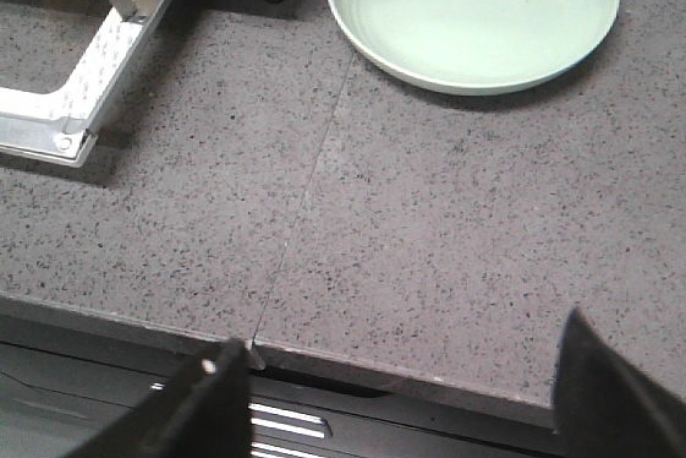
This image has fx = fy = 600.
> Is the left half of the image free of the oven seen at (53, 126)?
no
> Is a small rightward camera yaw a good way to centre the oven seen at (53, 126)?
no
